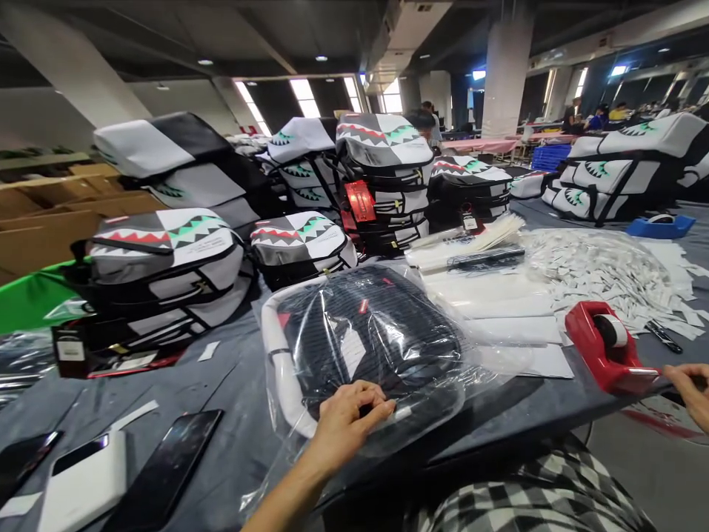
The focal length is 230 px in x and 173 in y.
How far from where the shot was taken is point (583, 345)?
1.202ft

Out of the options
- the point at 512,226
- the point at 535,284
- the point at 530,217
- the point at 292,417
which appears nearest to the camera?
the point at 292,417

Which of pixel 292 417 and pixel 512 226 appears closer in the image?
pixel 292 417

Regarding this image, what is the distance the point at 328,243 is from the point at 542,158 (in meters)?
6.16

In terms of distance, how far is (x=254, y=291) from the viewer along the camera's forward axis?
938 millimetres

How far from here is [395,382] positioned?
0.36 metres

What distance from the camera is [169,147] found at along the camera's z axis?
0.95 metres

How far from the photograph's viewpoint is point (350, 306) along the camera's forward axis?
21.28 inches

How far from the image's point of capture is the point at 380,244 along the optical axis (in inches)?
36.30

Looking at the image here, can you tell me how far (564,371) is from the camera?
1.147ft

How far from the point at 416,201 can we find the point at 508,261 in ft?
1.51

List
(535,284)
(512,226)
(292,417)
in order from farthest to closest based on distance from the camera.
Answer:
(512,226)
(535,284)
(292,417)

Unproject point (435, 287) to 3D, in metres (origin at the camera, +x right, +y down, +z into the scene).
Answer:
(0.236, 0.086, 0.658)

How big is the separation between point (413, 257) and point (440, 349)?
0.52 metres

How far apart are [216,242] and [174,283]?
19.7 centimetres

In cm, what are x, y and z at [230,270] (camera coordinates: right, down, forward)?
(-35.1, 1.8, 86.6)

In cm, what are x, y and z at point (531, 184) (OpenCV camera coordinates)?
(101.9, -65.2, 113.8)

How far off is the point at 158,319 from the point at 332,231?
54.4cm

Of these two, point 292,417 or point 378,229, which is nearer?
point 292,417

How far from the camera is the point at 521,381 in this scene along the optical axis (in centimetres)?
36.5

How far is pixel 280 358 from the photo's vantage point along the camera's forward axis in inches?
19.53

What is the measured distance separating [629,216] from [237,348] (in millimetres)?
1656
